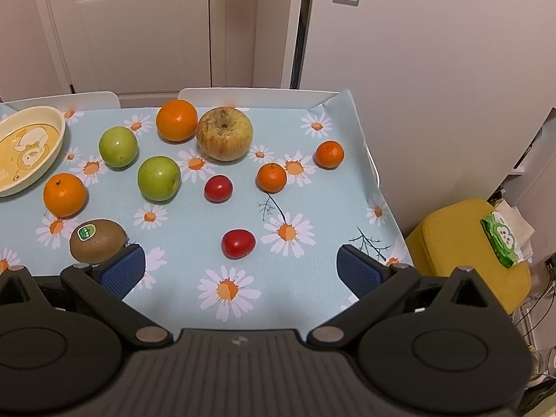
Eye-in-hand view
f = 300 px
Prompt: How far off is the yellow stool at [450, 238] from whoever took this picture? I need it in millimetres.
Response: Close to 686 mm.

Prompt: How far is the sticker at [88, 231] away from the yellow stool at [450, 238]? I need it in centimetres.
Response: Roughly 86.9 cm in a straight line.

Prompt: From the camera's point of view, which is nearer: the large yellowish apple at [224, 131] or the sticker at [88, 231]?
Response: Should be the sticker.

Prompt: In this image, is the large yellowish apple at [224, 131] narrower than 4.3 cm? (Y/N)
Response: N

